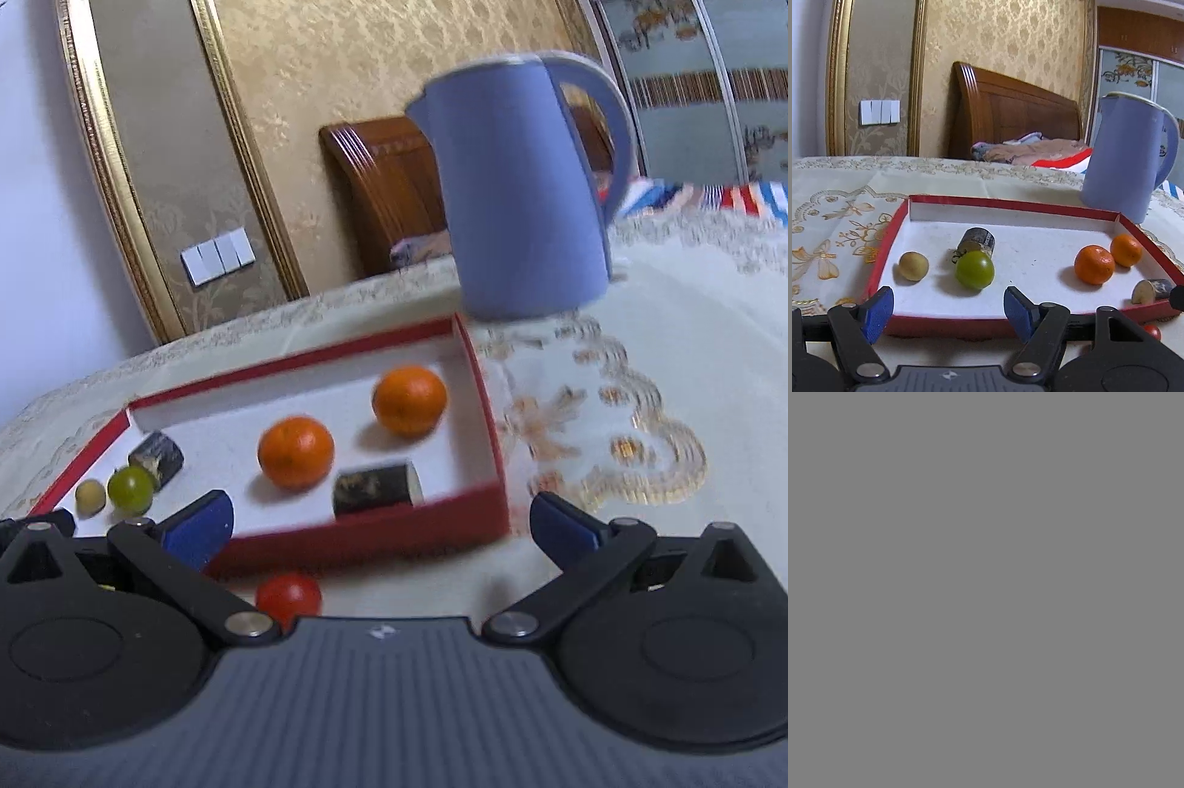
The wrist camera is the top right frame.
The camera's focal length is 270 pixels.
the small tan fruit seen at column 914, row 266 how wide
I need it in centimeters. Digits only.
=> 2.7
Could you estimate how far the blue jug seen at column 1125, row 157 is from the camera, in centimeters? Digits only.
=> 38.5
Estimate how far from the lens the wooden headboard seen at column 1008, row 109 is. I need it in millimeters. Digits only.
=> 1408
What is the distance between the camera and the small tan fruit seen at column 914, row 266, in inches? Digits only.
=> 9.1
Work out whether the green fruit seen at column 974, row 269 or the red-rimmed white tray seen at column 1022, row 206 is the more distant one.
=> red-rimmed white tray
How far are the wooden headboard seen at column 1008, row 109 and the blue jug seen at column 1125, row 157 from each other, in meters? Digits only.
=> 1.166
